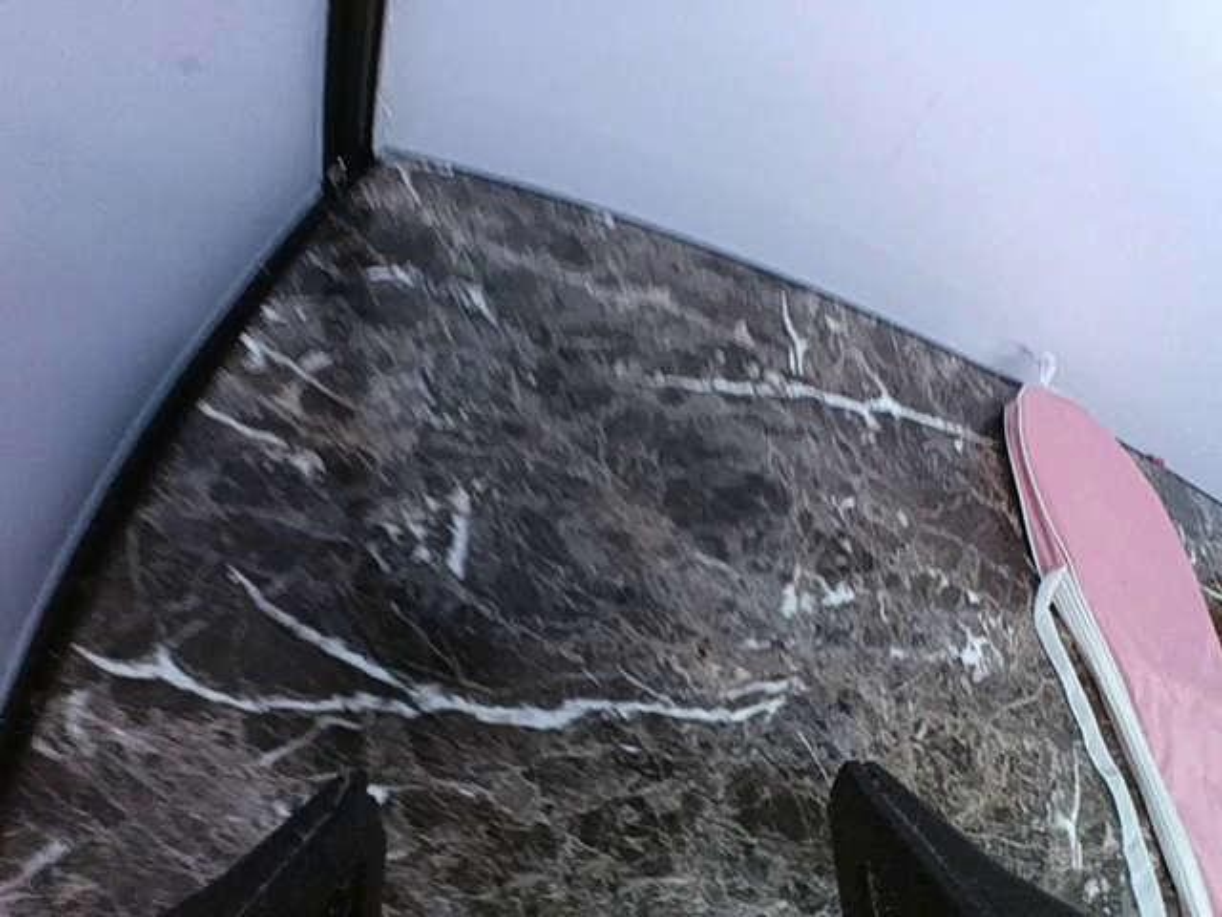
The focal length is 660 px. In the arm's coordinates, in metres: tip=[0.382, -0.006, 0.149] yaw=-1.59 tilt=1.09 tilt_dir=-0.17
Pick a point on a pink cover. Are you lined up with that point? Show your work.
Pink cover: pixel (1096, 514)
Going straight down, the gripper lands at: (497, 851)
Gap right in the image ~ 0.385 m
Gap up in the image ~ 0.173 m
Image right, in the arm's axes = (cos(yaw), sin(yaw)) = (cos(-1.59), sin(-1.59)) = (-0.019, -1.000)
Image up, in the arm's axes = (-sin(yaw), cos(yaw)) = (1.000, -0.019)
Move = gap right * image right + gap up * image up = 0.385 * (-0.019, -1.000) + 0.173 * (1.000, -0.019) = (0.166, -0.388) m
Goal = tip + move = (0.382, -0.006) + (0.166, -0.388) = (0.548, -0.394) m
Length of the move = sqrt(0.166**2 + (-0.388)**2) = 0.422 m
Lined up (within 0.02 m)? 0.422 >= 0.02, so no
